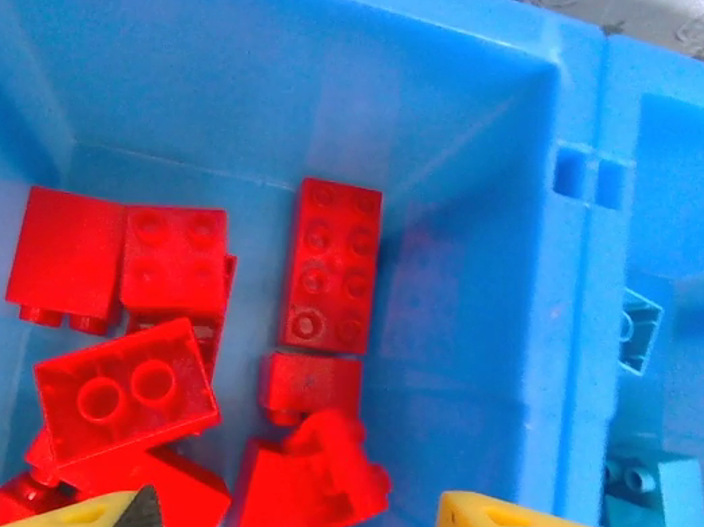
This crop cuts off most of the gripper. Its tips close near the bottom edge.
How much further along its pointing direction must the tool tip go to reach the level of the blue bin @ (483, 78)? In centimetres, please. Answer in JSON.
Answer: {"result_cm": 7.1}
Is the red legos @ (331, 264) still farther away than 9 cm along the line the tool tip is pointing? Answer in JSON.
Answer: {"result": true}
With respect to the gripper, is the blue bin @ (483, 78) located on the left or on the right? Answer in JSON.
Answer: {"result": "right"}
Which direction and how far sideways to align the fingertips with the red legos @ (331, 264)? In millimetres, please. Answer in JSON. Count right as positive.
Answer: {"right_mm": 13}
